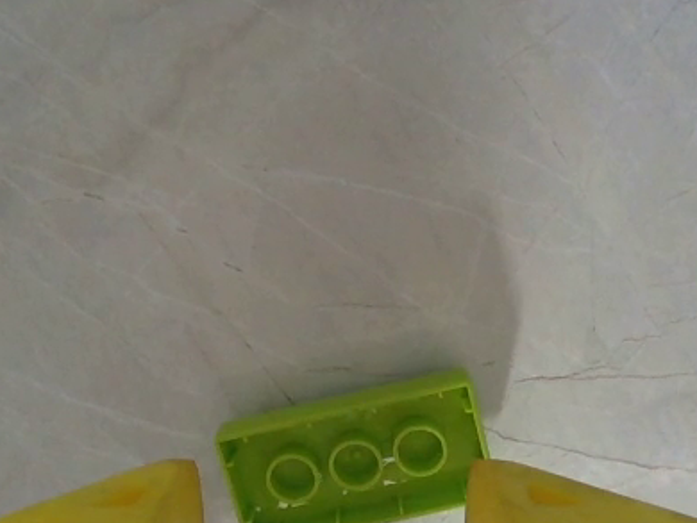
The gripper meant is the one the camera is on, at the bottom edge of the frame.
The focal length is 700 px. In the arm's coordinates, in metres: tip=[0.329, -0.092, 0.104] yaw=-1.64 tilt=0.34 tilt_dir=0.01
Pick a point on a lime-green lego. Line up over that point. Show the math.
Lime-green lego: at (376, 456)
Where the gripper would land: (341, 336)
Offset right in the image: about 0.008 m
Offset up in the image: about -0.027 m
Image right, in the arm's axes = (cos(yaw), sin(yaw)) = (cos(-1.64), sin(-1.64)) = (-0.069, -0.998)
Image up, in the arm's axes = (-sin(yaw), cos(yaw)) = (0.998, -0.069)
Move = offset right * image right + offset up * image up = 0.008 * (-0.069, -0.998) + (-0.027) * (0.998, -0.069) = (-0.027, -0.006) m
Goal = tip + move = (0.329, -0.092) + (-0.027, -0.006) = (0.302, -0.098) m
Length of the move = sqrt((-0.027)^2 + (-0.006)^2) = 0.028 m
Already lined up (within 0.02 m)? 0.028 >= 0.02, so no
